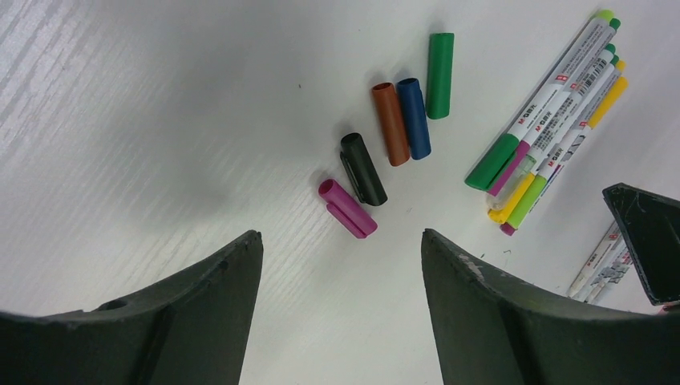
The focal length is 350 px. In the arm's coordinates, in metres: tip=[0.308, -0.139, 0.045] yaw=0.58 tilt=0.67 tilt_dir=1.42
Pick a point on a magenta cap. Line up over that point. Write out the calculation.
Magenta cap: pixel (343, 206)
Going straight down, the gripper lands at: (309, 206)
Offset right in the picture ≈ 0.015 m
Offset up in the picture ≈ 0.000 m
Picture right, in the arm's axes = (cos(yaw), sin(yaw)) = (cos(0.58), sin(0.58)) = (0.836, 0.548)
Picture up, in the arm's axes = (-sin(yaw), cos(yaw)) = (-0.548, 0.836)
Move = offset right × picture right + offset up × picture up = 0.015 × (0.836, 0.548) + 0.000 × (-0.548, 0.836) = (0.013, 0.008) m
Target = tip + move = (0.308, -0.139) + (0.013, 0.008) = (0.321, -0.131) m
Length of the move = √(0.013² + 0.008²) = 0.015 m
Lined up already (within 0.02 m)? 0.015 < 0.02, so yes
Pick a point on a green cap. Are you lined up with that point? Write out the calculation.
Green cap: pixel (605, 16)
Going straight down, the gripper lands at: (309, 206)
Offset right in the picture ≈ 0.205 m
Offset up in the picture ≈ 0.093 m
Picture right, in the arm's axes = (cos(yaw), sin(yaw)) = (cos(0.58), sin(0.58)) = (0.836, 0.548)
Picture up, in the arm's axes = (-sin(yaw), cos(yaw)) = (-0.548, 0.836)
Move = offset right × picture right + offset up × picture up = 0.205 × (0.836, 0.548) + 0.093 × (-0.548, 0.836) = (0.120, 0.190) m
Target = tip + move = (0.308, -0.139) + (0.120, 0.190) = (0.428, 0.051) m
Length of the move = √(0.120² + 0.190²) = 0.225 m
Lined up (within 0.02 m)? 0.225 ≥ 0.02, so no
